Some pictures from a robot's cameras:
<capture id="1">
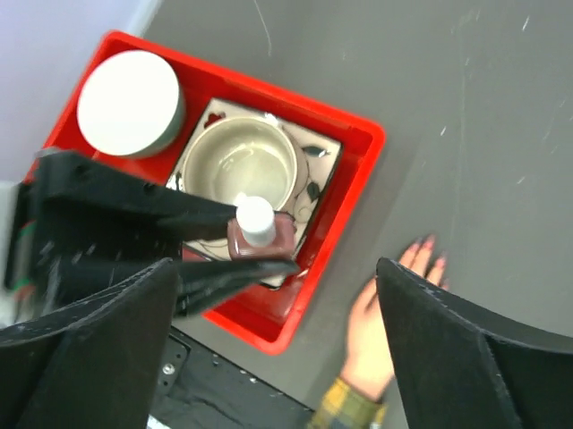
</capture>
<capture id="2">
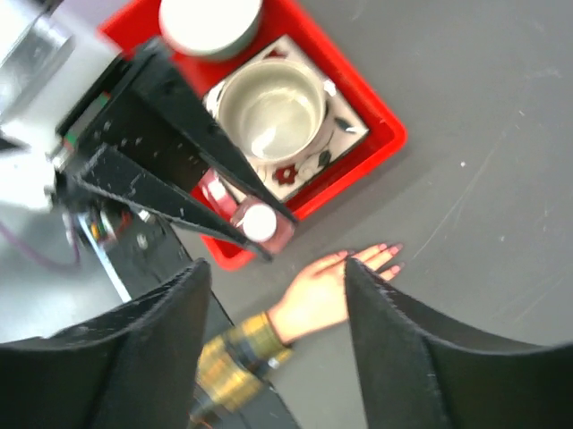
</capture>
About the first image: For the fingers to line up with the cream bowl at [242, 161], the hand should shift 2 inches left.
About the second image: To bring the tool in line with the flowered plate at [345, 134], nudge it right.
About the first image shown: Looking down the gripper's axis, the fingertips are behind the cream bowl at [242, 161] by 11 inches.
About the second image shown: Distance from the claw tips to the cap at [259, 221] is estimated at 2 inches.
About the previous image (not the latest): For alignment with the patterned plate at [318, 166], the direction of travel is right.
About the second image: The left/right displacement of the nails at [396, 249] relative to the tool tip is 6 inches right.
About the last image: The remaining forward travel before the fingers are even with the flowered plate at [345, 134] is 13 inches.
